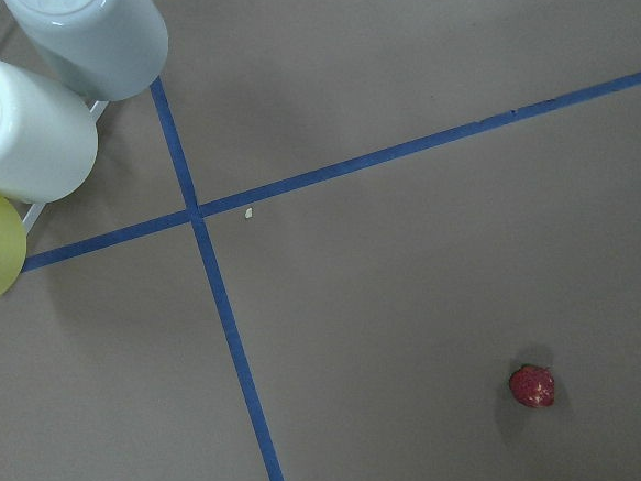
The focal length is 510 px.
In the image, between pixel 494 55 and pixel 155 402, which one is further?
pixel 494 55

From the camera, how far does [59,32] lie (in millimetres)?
246

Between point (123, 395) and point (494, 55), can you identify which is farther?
point (494, 55)

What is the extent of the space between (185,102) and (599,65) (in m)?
0.339

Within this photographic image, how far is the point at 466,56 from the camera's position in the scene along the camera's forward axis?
0.415m

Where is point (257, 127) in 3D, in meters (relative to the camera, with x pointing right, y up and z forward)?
(-0.049, 0.089, 0.398)

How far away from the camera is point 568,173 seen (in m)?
0.416

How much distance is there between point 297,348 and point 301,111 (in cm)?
18.4

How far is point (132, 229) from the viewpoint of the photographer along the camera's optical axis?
1.264ft

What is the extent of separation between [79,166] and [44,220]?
0.111 meters

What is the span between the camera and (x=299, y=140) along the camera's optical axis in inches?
15.74

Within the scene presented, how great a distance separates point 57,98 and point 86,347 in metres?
0.190

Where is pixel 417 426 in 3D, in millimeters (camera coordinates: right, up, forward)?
(74, -142, 395)

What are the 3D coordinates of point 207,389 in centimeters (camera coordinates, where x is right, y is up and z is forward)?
(-8.5, -11.1, 38.3)

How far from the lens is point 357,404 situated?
393 millimetres

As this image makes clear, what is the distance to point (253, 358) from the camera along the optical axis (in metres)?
0.388

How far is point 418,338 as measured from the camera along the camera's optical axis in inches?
15.71

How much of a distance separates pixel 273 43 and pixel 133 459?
1.096 ft

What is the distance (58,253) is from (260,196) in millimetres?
157

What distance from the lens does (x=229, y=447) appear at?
1.255 feet

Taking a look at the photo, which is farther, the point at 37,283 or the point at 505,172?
the point at 505,172
